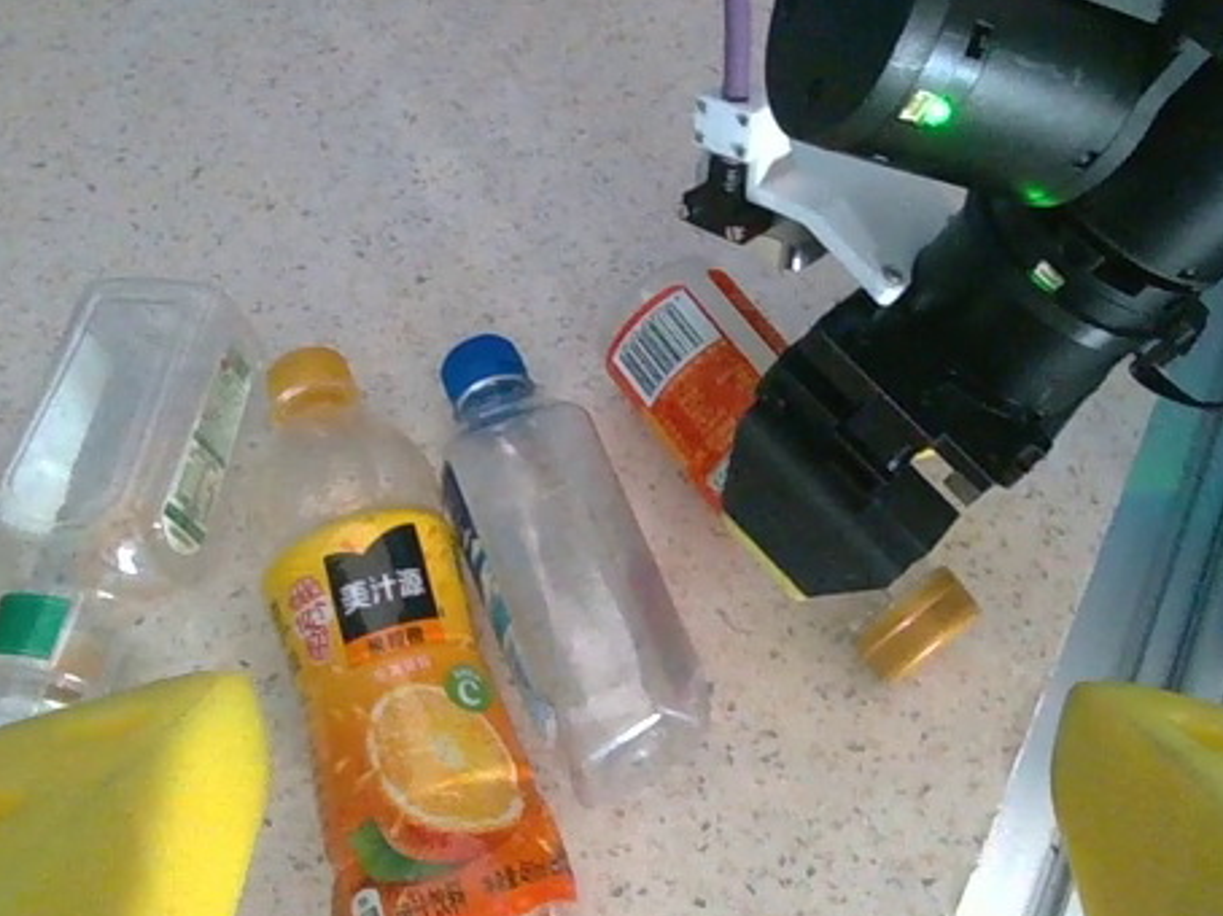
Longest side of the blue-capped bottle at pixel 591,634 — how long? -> 162 millimeters.
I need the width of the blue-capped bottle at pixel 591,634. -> 51 millimeters.
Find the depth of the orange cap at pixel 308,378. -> 365 millimeters.
